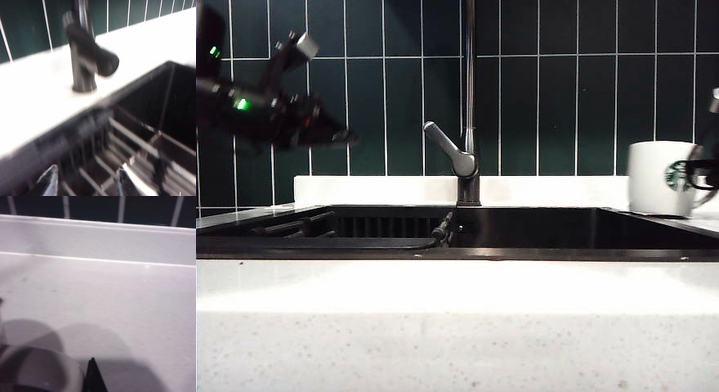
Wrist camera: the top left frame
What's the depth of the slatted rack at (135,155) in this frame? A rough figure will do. 0.27 metres
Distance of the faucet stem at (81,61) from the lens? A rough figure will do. 0.30 metres
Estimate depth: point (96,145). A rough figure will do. 0.30 metres
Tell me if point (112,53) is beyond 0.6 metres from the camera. no
